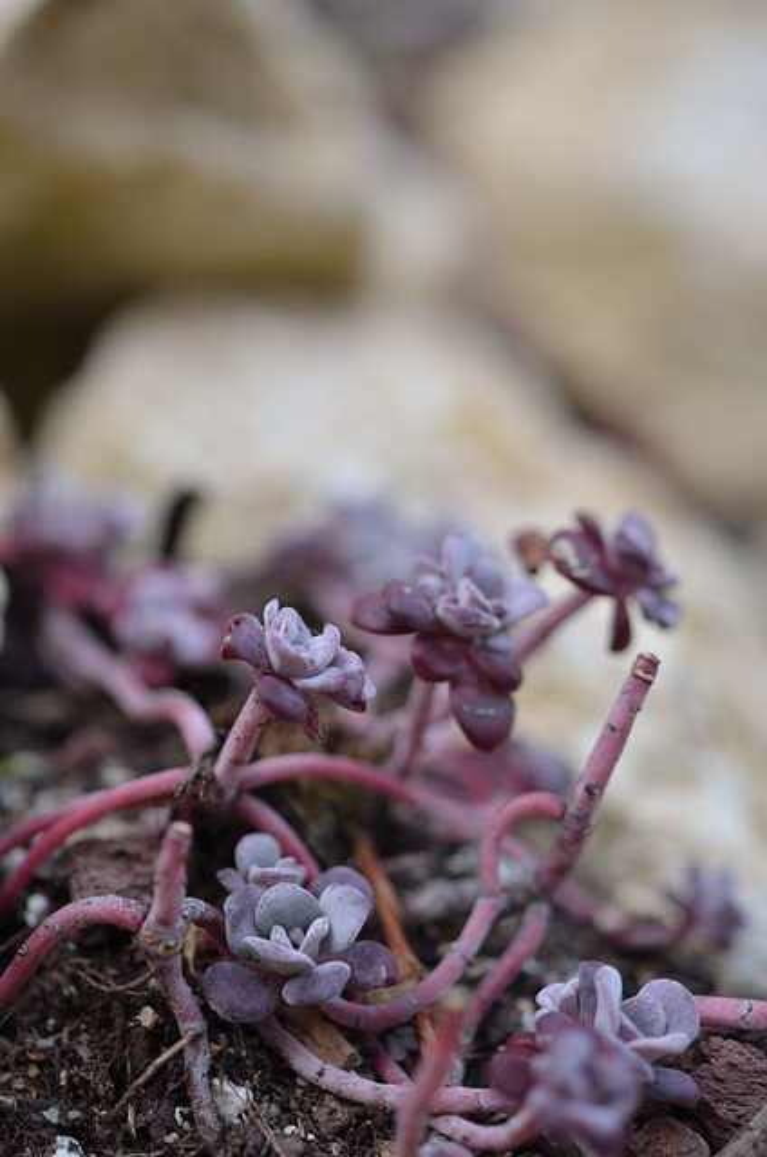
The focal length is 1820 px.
**How far should the jaws open to grab the purple succulent rosette at (460,631)? In millimetres, please.**
roughly 24 mm

**What would the pink plant stem at (172,977) measure tip to tip? In millimetres, please.**
roughly 35 mm

**In three-dimensional space, how far apart are the curving stem at (597,774) and the pink plant stem at (172,977)? In millimetres, please.**
roughly 55 mm

**What distance is there between the reddish stem at (371,1087) and the purple succulent rosette at (460,631)? In millimetres, please.**
roughly 55 mm

